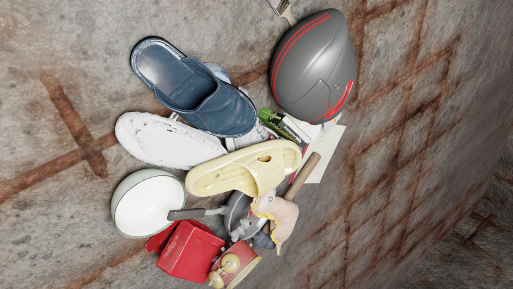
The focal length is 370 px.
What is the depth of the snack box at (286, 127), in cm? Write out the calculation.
Edge pixels: (261, 108), (306, 146)
True size across the view ≈ 13.2 cm
Apparent size = sqrt((306 - 261)^2 + (146 - 108)^2) = 59 px
Distance = focal length * true size / apparent size = 370 * 13.2 / 59 = 82.8 cm
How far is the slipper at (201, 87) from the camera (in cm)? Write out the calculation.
Edge pixels: (132, 49), (250, 131)
True size across the view ≈ 25.6 cm
Apparent size = sqrt((250 - 132)^2 + (131 - 49)^2) = 144 px
Distance = focal length * true size / apparent size = 370 * 25.6 / 144 = 65.8 cm
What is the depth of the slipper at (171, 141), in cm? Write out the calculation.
Edge pixels: (114, 131), (227, 153)
True size across the view ≈ 22.8 cm
Apparent size = sqrt((227 - 114)^2 + (153 - 131)^2) = 115 px
Distance = focal length * true size / apparent size = 370 * 22.8 / 115 = 73.4 cm
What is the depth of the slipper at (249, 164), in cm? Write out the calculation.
Edge pixels: (187, 190), (301, 152)
True size across the view ≈ 25.0 cm
Apparent size = sqrt((301 - 187)^2 + (190 - 152)^2) = 120 px
Distance = focal length * true size / apparent size = 370 * 25.0 / 120 = 77.1 cm
